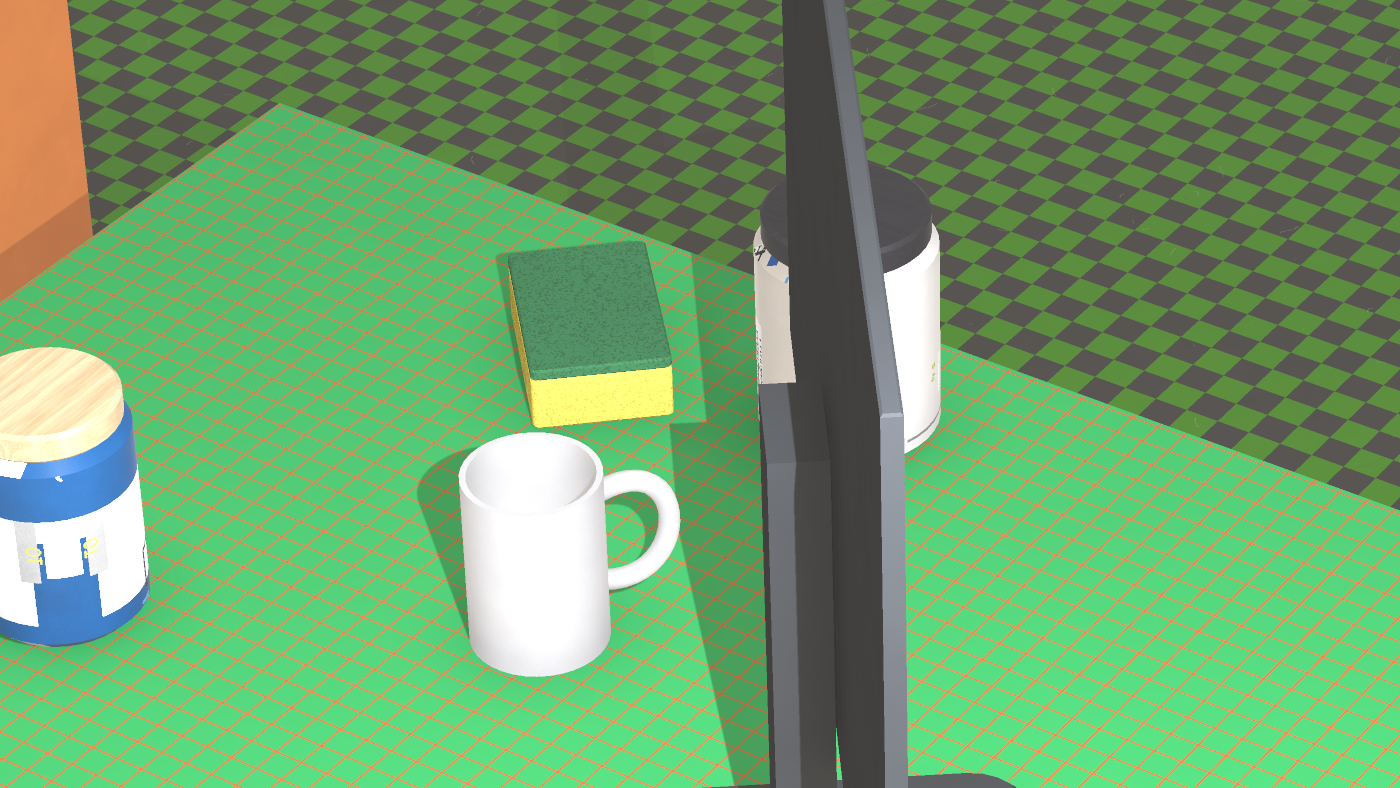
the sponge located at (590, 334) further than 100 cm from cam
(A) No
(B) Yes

B

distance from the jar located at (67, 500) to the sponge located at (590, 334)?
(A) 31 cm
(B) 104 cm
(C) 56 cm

A

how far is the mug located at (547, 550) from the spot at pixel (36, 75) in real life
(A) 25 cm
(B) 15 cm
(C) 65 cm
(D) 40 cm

C

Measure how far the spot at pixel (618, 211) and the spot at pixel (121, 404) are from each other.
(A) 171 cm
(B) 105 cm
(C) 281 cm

A

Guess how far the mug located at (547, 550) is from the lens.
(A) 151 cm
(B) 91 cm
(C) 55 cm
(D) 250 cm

D

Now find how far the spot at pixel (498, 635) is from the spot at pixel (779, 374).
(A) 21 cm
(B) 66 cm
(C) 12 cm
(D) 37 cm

A

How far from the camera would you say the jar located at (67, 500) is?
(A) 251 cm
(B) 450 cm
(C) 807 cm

A

